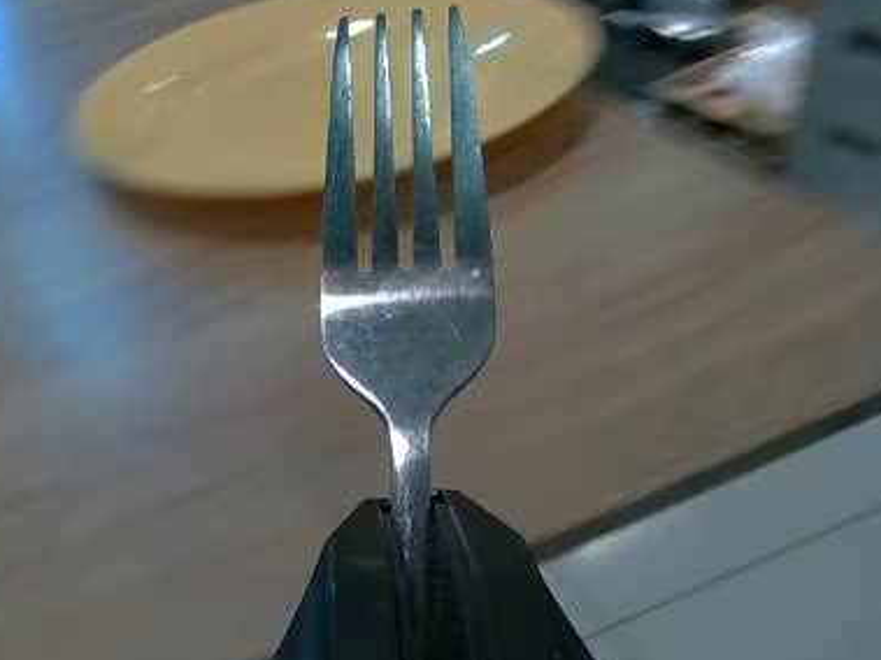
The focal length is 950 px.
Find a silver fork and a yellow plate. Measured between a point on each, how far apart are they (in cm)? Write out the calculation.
Silver fork: pixel (407, 333), depth ≈ 12.2 cm
Yellow plate: pixel (212, 112), depth ≈ 39.9 cm
Gap in the image plane ≈ 12.6 cm
Depth gap = 39.9 − 12.2 = 27.7 cm
Distance = √(gap in the image plane² + depth gap²) = √(12.6² + 27.7²) = 30.4 cm
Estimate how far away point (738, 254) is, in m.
0.271
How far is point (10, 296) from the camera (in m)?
0.329
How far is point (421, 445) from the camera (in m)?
0.112
